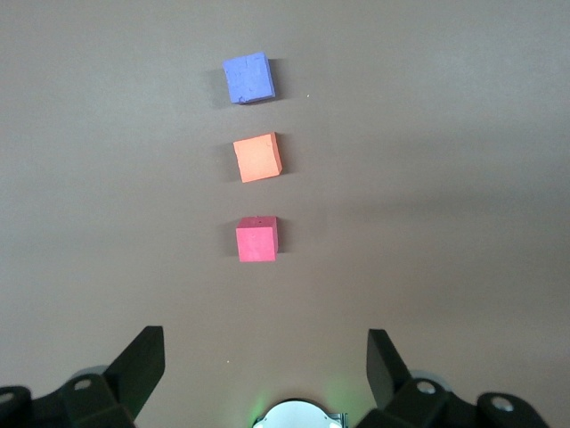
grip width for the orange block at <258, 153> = 62 millimetres
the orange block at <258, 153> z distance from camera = 515 millimetres
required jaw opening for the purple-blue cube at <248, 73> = 62 millimetres
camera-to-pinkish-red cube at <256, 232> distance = 557 millimetres
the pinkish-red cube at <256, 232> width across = 65 millimetres
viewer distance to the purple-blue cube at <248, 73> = 488 millimetres
